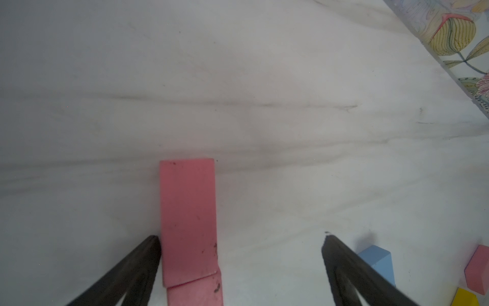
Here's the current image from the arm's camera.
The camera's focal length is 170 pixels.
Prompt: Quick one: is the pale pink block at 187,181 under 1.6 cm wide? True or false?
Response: False

